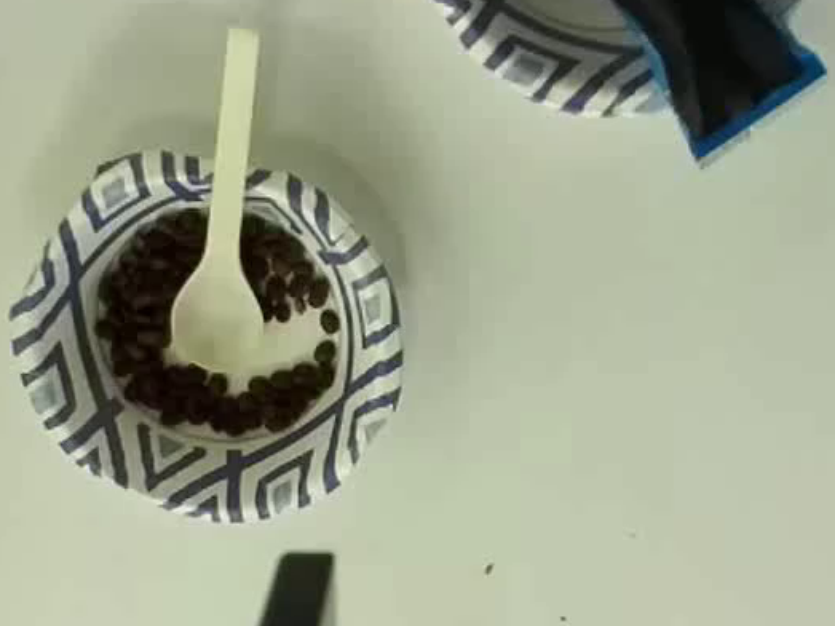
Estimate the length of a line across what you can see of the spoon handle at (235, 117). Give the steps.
True size: about 8.3 cm
Endpoints: (222, 253), (244, 29)
Apparent size = sqrt((244 - 222)^2 + (253 - 29)^2) = 225 px
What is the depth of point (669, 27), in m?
0.39
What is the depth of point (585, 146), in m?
0.44
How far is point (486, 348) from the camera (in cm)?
48.3
